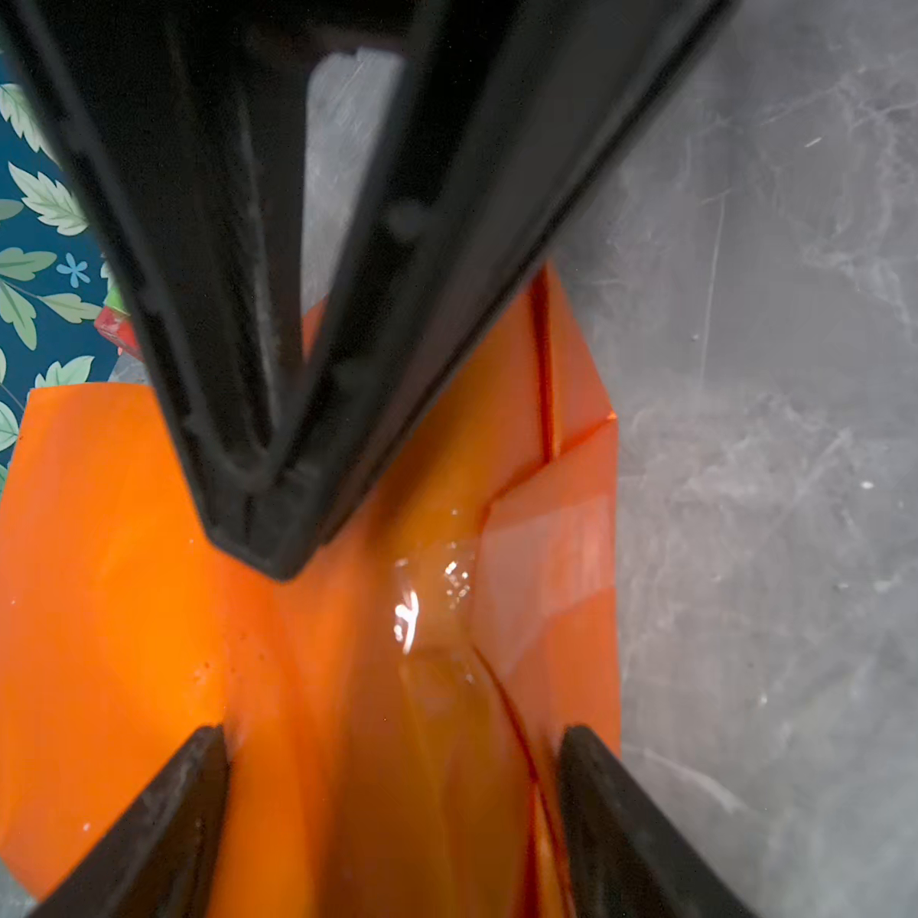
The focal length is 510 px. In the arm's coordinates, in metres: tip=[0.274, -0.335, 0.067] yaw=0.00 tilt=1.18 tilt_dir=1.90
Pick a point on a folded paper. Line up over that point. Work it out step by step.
Folded paper: pixel (136, 605)
Where the gripper would land: (392, 761)
Error right in the picture ≈ -0.059 m
Error up in the picture ≈ 0.034 m
Picture right, in the arm's axes = (cos(yaw), sin(yaw)) = (cos(0.00), sin(0.00)) = (1.000, 0.000)
Picture up, in the arm's axes = (-sin(yaw), cos(yaw)) = (0.000, 1.000)
Move = error right × picture right + error up × picture up = -0.059 × (1.000, 0.000) + 0.034 × (0.000, 1.000) = (-0.059, 0.034) m
Goal = tip + move = (0.274, -0.335) + (-0.059, 0.034) = (0.215, -0.301) m
Length of the move = √((-0.059)² + 0.034²) = 0.068 m
Lined up already (within 0.02 m)? 0.068 ≥ 0.02, so no
